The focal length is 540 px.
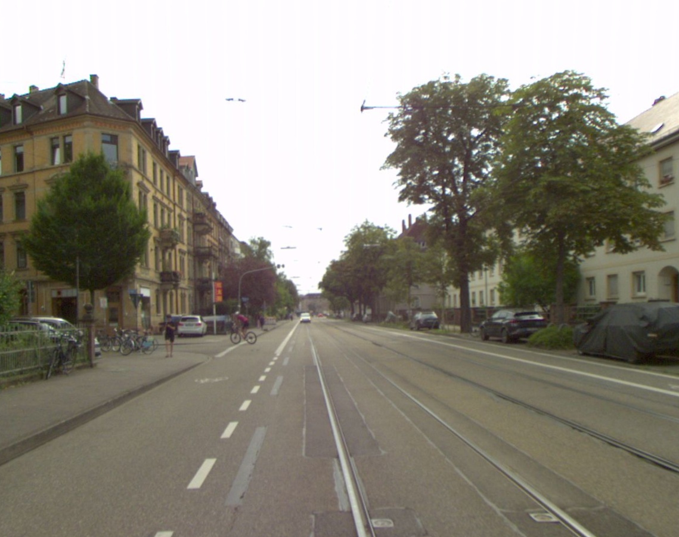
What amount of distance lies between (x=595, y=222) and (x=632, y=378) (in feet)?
33.9

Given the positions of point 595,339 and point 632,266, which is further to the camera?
point 632,266

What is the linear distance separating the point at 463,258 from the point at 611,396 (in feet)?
74.6

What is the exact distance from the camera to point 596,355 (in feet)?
55.7

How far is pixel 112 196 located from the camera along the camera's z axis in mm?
23761

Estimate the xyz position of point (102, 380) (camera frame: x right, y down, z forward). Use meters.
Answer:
(-5.97, 2.81, 13.02)

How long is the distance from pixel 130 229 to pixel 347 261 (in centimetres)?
5358

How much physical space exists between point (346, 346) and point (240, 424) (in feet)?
56.8

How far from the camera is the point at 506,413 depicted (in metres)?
8.65

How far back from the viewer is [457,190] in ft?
106

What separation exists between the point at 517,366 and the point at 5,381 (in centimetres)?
1298

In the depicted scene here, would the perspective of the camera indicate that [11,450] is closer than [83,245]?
Yes

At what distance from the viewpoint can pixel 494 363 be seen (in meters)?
16.6

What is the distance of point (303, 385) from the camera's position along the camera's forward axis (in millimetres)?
12331

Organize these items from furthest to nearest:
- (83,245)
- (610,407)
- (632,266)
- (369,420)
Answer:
(632,266) > (83,245) > (610,407) > (369,420)

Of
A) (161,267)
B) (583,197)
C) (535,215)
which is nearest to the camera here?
(583,197)

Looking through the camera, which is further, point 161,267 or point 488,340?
point 161,267

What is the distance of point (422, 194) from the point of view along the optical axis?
30.5m

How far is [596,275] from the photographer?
1511 inches

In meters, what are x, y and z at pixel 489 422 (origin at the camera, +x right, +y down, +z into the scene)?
(2.17, 2.26, 7.93)

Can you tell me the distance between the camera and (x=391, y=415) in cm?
847

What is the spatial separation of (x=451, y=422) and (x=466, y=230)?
82.8 feet

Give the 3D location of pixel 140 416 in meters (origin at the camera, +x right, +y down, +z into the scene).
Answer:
(-3.52, 2.61, 9.14)
